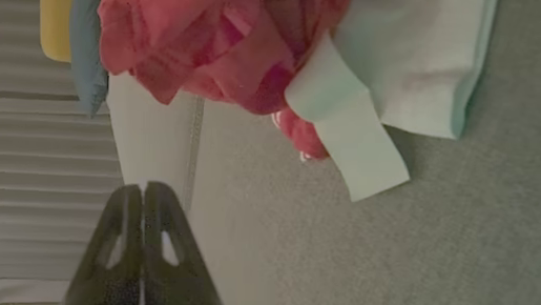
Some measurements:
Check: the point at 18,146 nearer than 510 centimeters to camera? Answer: Yes.
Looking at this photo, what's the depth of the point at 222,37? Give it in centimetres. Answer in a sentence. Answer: Along the camera's viewing axis, the point at 222,37 is 19.3 centimeters out.
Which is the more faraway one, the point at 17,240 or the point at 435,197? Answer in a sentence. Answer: When the point at 17,240 and the point at 435,197 are compared by camera distance, the farther is the point at 17,240.
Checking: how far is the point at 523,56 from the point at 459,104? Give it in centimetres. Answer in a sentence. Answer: Between the point at 523,56 and the point at 459,104, the distance is 2.0 centimeters.
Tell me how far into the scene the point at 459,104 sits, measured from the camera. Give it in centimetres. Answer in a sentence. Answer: The distance between the lens and the point at 459,104 is 16.8 centimeters.
